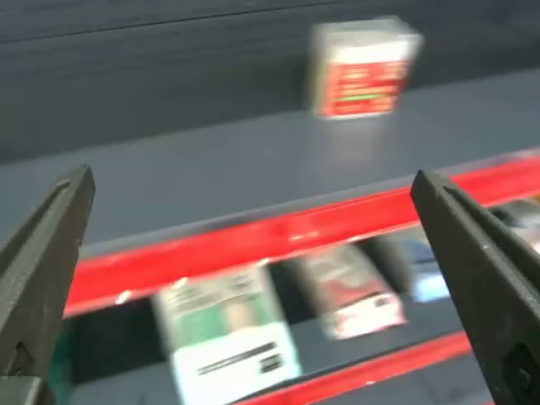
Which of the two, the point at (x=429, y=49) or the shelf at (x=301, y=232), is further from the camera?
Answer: the point at (x=429, y=49)
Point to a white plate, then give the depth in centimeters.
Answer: I don't see the white plate anywhere in the frame.
